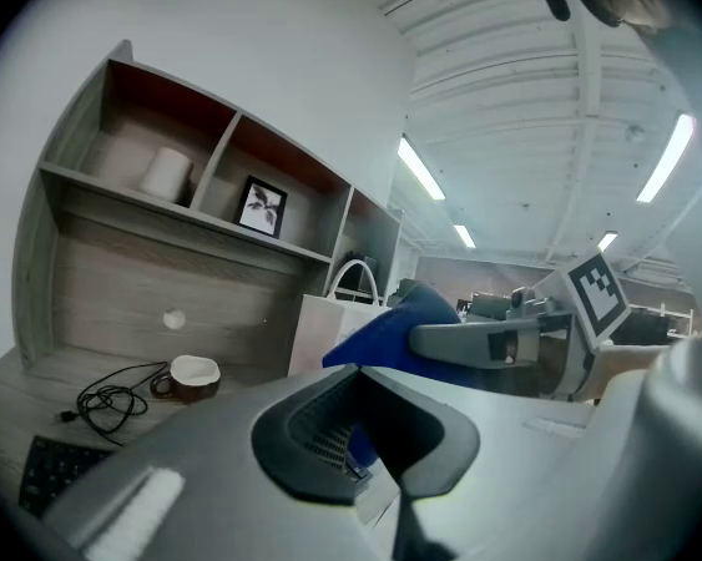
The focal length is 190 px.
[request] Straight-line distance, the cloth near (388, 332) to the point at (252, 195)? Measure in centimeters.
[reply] Looks like 44.7 cm.
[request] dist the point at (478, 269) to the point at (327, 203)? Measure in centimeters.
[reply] Looks like 551.3 cm.
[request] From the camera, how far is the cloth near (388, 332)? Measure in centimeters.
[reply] The depth is 15.0 cm.
